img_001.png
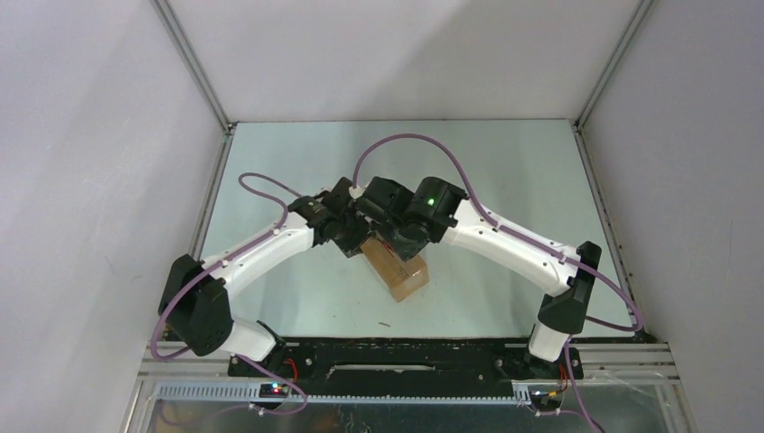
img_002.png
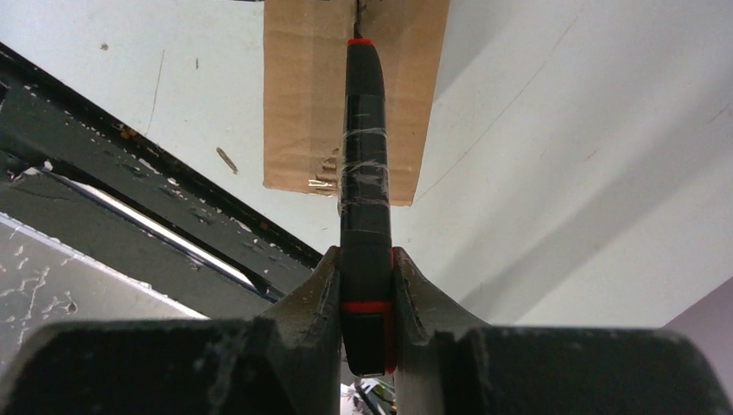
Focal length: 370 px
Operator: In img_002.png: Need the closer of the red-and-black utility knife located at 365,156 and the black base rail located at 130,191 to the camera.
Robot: The red-and-black utility knife.
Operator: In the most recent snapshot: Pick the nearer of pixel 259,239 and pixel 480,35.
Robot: Pixel 480,35.
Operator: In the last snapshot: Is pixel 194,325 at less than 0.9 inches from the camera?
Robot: No.
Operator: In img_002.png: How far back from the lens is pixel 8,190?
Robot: 12.7 inches.
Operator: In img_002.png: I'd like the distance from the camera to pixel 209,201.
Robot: 14.1 inches.
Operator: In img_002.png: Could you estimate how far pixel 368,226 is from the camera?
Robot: 4.8 inches.
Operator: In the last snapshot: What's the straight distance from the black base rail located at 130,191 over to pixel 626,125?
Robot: 19.5 inches.
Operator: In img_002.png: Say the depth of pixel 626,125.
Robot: 15.1 inches.
